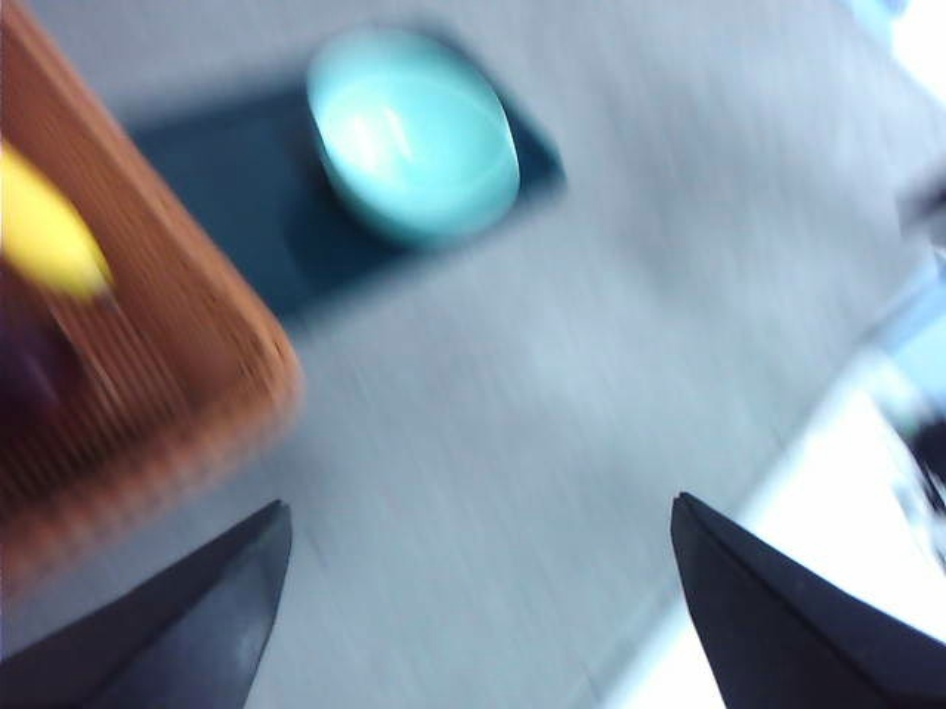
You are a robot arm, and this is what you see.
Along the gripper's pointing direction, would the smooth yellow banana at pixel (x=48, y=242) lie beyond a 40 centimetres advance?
no
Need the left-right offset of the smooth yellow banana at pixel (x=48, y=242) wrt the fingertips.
left: 19.2 centimetres
